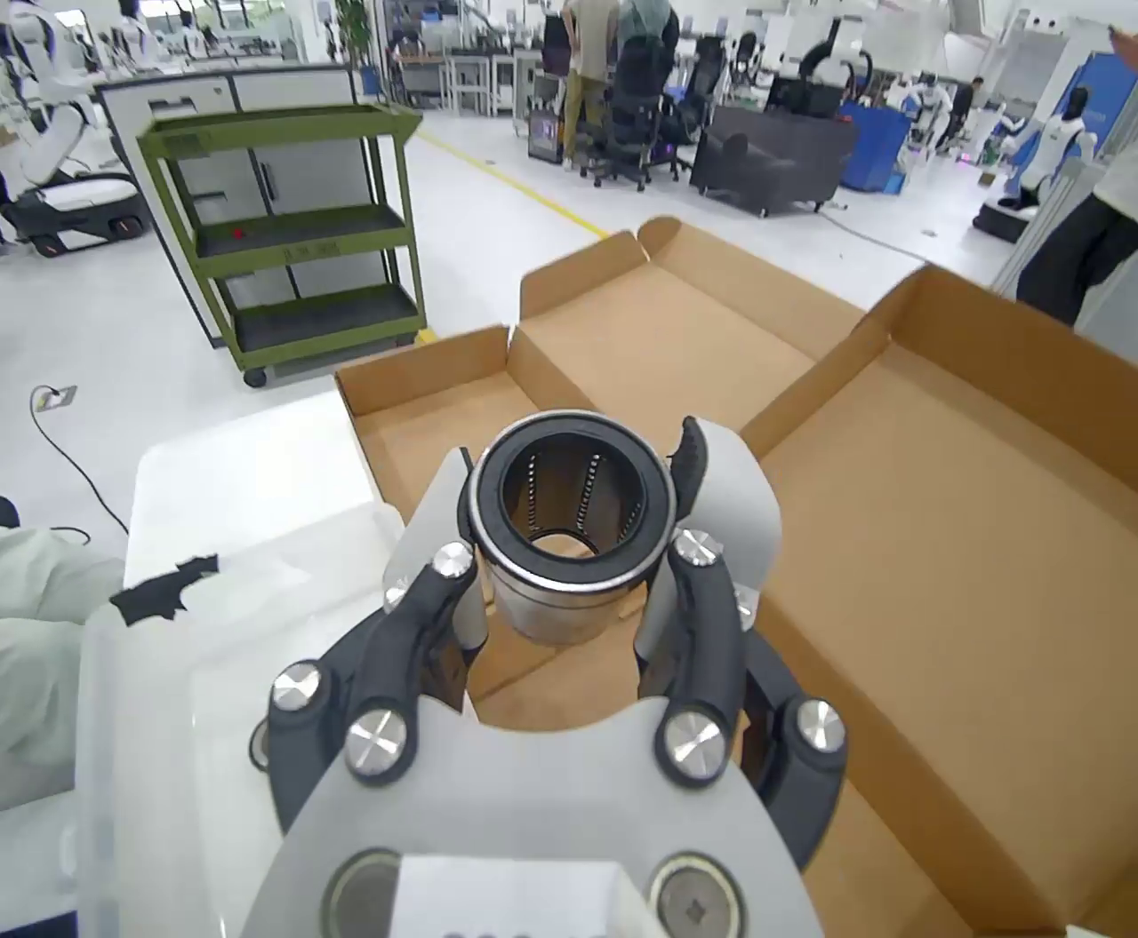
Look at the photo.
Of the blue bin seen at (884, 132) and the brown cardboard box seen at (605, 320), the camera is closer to the brown cardboard box.
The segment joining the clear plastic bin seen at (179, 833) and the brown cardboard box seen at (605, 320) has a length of 0.552 metres.
